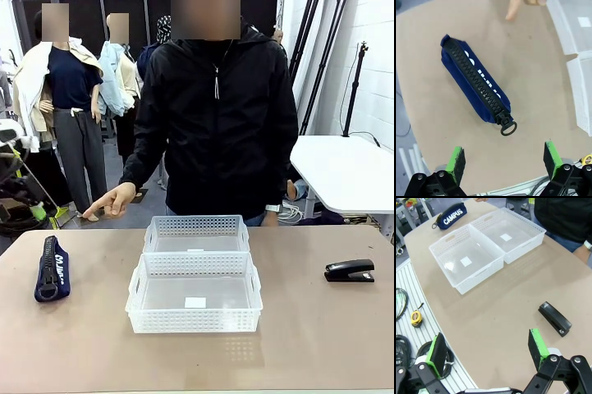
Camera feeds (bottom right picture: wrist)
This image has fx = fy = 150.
Say which is more distant from the camera: the stapler at (555, 318) or the tape measure at (416, 317). Answer: Comparing the stapler at (555, 318) with the tape measure at (416, 317), the object at greater depth is the tape measure.
Could you estimate how far point (490, 264) is from the camera? Roughly is fine. Answer: The camera's distance to point (490, 264) comes out to 49 centimetres.
How far is the stapler at (555, 318) from the tape measure at (416, 317)? Roughly is fine. Answer: As the crow flies, the stapler at (555, 318) to the tape measure at (416, 317) is 61 centimetres.
Check whether the distance from the camera to point (427, 205) is below 460 centimetres. Answer: yes
I want to know how far point (488, 227) is from the camera. Roughly is fine. Answer: Point (488, 227) is at a depth of 69 centimetres.
Let me know the depth of point (485, 237). Roughly is fine. Answer: In this image, the depth of point (485, 237) is roughly 56 centimetres.
So how far away from us is point (539, 250) in this picture? Roughly is fine. Answer: The photo places point (539, 250) at a depth of 58 centimetres.
